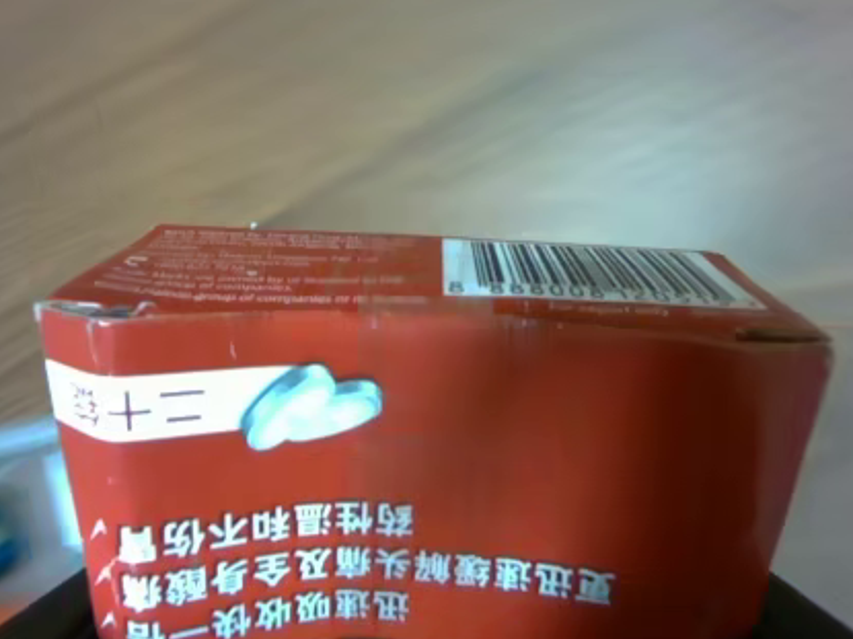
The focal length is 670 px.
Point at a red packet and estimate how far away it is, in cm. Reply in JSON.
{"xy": [434, 446], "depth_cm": 5.9}
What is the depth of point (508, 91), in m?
0.308
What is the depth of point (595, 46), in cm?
29.5
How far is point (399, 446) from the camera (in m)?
0.059
